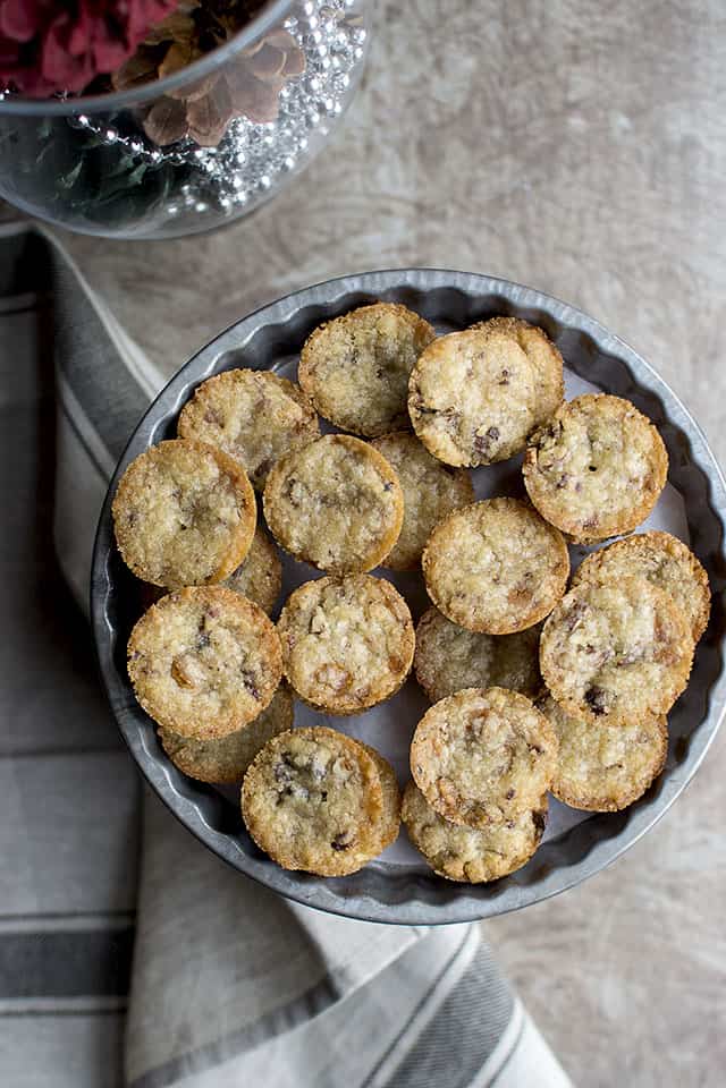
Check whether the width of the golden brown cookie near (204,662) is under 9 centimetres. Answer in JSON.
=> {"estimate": true}
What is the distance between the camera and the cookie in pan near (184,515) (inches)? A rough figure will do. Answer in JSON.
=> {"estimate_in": 24}
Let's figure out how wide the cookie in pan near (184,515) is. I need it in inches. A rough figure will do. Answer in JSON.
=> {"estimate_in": 2}
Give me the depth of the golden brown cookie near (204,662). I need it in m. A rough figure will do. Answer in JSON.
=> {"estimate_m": 0.62}
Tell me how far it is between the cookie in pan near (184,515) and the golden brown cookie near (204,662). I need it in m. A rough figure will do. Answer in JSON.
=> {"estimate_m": 0.05}
